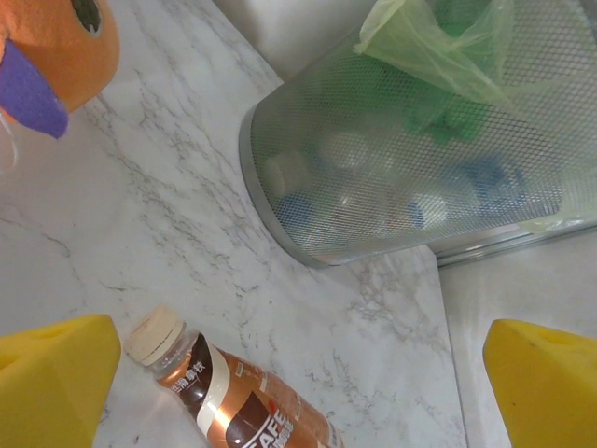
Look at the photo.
[request] Mirror the photo across its vertical centre line. From the brown nescafe bottle at pixel <243, 408>, which way is the orange plush fish toy now, right or left?
[reply] right
[request] Between the brown nescafe bottle at pixel <243, 408> and the orange plush fish toy, which has the smaller pixel column number, counting from the image's left edge: the brown nescafe bottle at pixel <243, 408> or the orange plush fish toy?
[reply] the orange plush fish toy
